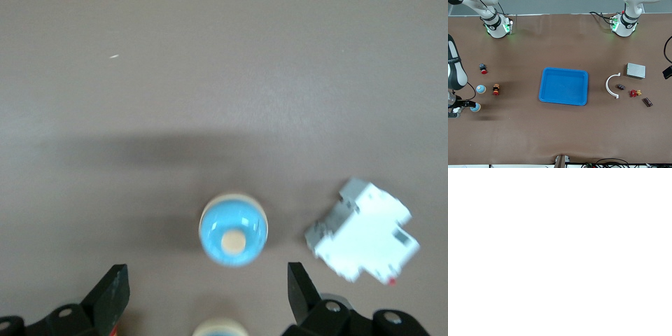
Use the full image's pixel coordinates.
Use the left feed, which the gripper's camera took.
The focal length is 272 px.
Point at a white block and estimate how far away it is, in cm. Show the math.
Pixel: (364, 231)
Opposite edges: (336, 273), (396, 198)
Span in pixels = √((396 − 336)² + (273 − 198)²) = 96 px
True span ≈ 7.8 cm
Distance = focal length × true span ÷ span in pixels = 272 × 7.8 ÷ 96 = 22.1 cm
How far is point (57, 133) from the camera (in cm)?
25.2
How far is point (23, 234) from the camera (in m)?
0.266
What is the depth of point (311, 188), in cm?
25.3
